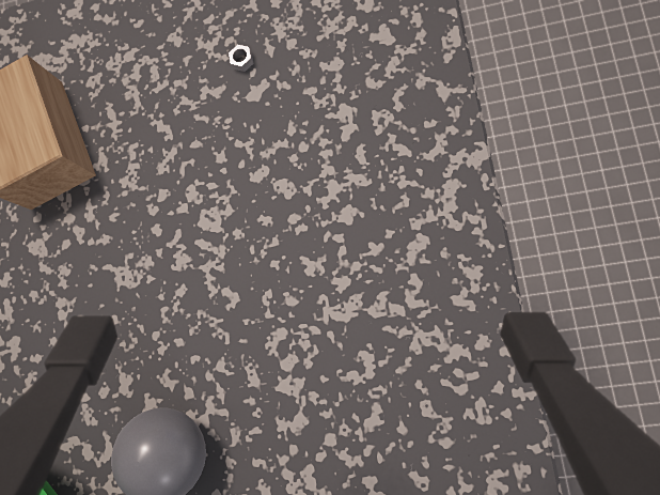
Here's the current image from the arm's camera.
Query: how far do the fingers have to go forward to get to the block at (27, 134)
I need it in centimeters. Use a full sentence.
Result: The fingertips would draw even with the block at (27, 134) after a forward move of 20.1 centimeters.
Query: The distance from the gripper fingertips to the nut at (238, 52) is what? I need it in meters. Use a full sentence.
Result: From the end effector fingertips to the nut at (238, 52) it is 0.250 meters.
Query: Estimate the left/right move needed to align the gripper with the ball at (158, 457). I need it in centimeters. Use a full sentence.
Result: The TCP must translate sideways to align with the ball at (158, 457), by 6.8 centimeters to the left.
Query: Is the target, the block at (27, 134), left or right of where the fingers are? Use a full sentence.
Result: The block at (27, 134) is positioned to the gripper's left.
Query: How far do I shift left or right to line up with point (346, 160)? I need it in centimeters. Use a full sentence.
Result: With respect to the gripper tips, the lateral displacement of point (346, 160) is 2.3 centimeters to the right.
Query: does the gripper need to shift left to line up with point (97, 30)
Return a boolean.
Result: True
